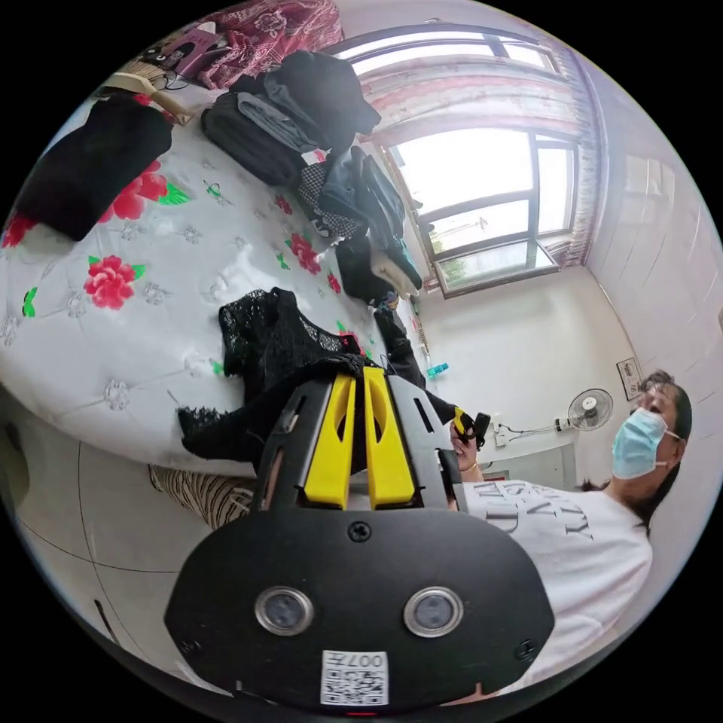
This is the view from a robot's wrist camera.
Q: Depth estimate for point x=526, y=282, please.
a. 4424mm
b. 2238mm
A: b. 2238mm
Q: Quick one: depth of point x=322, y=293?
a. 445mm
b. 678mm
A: b. 678mm
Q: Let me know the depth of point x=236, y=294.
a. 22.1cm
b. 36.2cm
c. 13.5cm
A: b. 36.2cm
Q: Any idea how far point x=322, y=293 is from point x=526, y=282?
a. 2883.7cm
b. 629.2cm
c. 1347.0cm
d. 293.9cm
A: d. 293.9cm
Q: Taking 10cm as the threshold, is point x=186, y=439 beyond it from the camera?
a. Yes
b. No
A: a. Yes
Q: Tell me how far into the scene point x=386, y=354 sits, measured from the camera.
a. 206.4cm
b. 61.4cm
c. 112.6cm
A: c. 112.6cm
